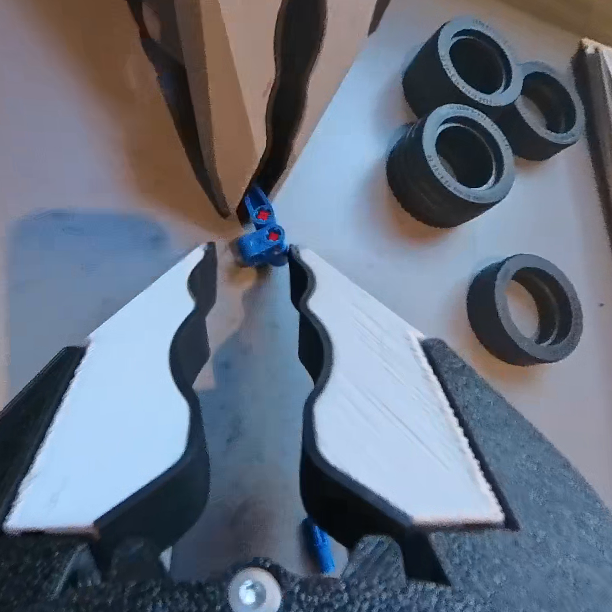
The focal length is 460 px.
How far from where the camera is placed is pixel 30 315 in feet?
0.419

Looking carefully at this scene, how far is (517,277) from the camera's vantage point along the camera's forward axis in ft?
0.655

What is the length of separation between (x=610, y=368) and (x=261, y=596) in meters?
0.204

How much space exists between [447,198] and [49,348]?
0.469ft

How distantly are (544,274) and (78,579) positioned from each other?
0.188 metres

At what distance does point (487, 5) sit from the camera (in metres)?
0.242

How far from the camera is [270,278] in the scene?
161mm

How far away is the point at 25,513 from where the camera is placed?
0.198 feet

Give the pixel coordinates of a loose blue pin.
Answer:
(318, 545)

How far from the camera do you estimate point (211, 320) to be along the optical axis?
0.149 metres

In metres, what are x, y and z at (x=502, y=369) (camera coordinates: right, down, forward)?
(0.075, 0.025, 0.190)

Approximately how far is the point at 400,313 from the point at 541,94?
139 millimetres

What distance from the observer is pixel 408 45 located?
8.41 inches

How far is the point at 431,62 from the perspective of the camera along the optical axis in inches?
7.47

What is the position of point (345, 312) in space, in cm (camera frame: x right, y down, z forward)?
(0.8, 0.2, 10.6)
